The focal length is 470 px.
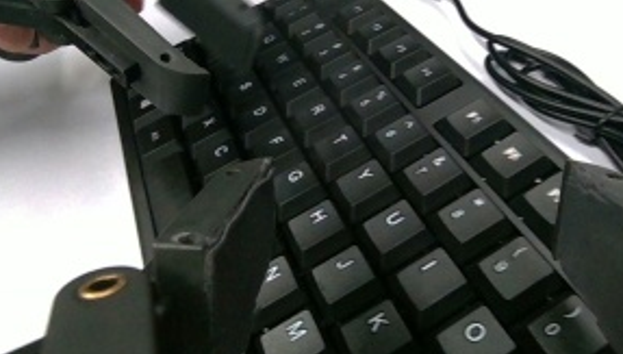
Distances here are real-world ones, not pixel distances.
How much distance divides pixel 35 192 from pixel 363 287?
0.17 m

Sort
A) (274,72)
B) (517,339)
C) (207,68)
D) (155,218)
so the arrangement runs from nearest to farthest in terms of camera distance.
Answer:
(517,339), (155,218), (274,72), (207,68)

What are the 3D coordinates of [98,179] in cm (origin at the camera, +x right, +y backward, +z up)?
(-9.0, -21.5, -0.1)

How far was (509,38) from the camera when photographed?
0.19 metres

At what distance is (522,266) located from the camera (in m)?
0.11

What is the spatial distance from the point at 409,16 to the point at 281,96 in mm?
88

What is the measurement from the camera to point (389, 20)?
0.19 m

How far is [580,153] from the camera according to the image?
0.15 metres

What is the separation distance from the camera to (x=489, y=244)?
0.12 meters

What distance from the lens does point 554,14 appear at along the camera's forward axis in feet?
0.65

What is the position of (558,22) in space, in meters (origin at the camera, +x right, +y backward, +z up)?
(0.109, -0.194, 0.068)

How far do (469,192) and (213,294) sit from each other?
9.1cm

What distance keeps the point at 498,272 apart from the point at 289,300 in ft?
0.18

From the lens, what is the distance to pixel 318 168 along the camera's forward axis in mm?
162

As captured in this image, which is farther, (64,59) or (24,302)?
(64,59)

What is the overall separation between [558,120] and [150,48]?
0.14 m

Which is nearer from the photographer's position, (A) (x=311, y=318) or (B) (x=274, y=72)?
(A) (x=311, y=318)

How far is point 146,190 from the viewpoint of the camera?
182 mm

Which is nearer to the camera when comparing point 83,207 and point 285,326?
point 285,326

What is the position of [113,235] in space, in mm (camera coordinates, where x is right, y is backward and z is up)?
(-75, -192, -22)

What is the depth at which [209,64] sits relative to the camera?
0.709 ft

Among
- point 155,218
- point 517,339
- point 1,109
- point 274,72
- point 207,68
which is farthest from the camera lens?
point 1,109

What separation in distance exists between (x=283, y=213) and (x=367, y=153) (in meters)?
0.03
